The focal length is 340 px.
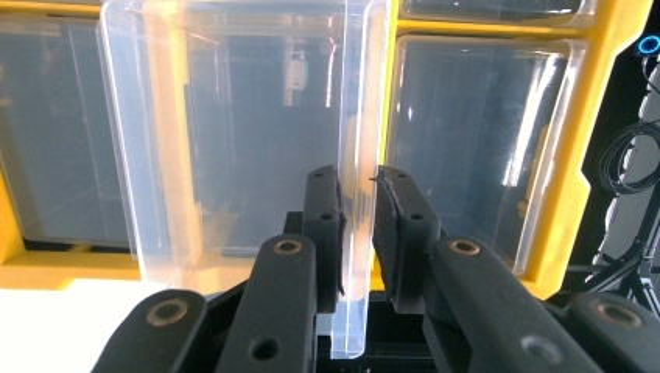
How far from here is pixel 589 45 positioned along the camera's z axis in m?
0.144

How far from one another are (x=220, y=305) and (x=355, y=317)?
0.052 metres

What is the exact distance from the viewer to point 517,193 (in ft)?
0.574

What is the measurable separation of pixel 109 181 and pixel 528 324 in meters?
0.185

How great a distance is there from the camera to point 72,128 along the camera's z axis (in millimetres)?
161

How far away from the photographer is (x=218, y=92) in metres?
0.155

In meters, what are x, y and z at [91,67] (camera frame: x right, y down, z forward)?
(-0.108, -0.054, 0.152)

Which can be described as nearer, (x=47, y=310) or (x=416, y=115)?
(x=416, y=115)

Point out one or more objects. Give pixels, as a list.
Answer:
- clear plastic drawer (234, 140)

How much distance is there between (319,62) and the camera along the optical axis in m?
0.147

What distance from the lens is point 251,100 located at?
0.516 feet

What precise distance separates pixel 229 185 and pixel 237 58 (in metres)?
0.062

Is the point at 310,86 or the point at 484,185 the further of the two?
the point at 484,185

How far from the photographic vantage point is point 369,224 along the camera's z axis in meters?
0.104

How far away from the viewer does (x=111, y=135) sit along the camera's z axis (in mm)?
162

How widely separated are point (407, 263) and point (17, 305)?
0.824 ft

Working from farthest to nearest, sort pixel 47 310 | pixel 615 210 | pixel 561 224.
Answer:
pixel 615 210 > pixel 47 310 > pixel 561 224

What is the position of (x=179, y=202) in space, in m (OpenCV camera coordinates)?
(-0.073, 0.008, 0.165)
